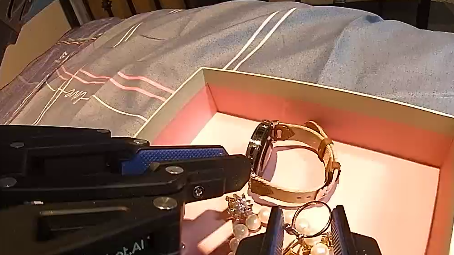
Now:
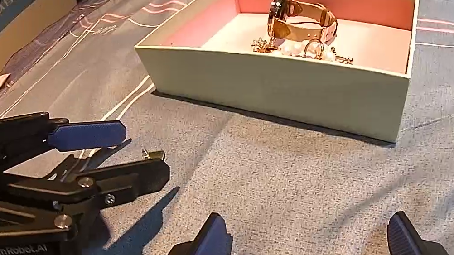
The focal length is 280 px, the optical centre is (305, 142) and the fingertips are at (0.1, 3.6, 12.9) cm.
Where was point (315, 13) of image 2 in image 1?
[311, 140]
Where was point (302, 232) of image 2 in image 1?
out of view
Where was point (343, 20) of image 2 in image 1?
[348, 145]
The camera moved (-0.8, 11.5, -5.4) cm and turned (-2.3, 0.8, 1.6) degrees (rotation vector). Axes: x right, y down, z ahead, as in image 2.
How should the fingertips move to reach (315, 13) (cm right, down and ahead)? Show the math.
Match in image 1: (311, 140)
Lens distortion: too large to triangulate
Estimated depth ≈ 24.8 cm
Right of the camera ≈ 1.0 cm
Down from the camera ≈ -12.4 cm
From the fingertips = (right, down, depth) - fingertips = (1.0, -12.4, 24.8) - (0.1, 3.6, 12.9) = (0.9, -16.0, 11.9) cm
If I closed now, would that point be between the fingertips? no
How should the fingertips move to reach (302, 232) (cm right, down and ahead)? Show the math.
Match in image 1: out of view, so can't triangulate
Estimated depth ≈ 12.4 cm
Right of the camera = (x - centre x) * depth / focal length = (302 - 305) * 12.4 / 280 = -0.1 cm
Down from the camera = (y - centre y) * depth / focal length = (232 - 142) * 12.4 / 280 = 4.0 cm
From the fingertips = (right, down, depth) - fingertips = (-0.1, 4.0, 12.4) - (0.1, 3.6, 12.9) = (-0.2, 0.4, -0.5) cm
If I closed now, would that point be between the fingertips? yes
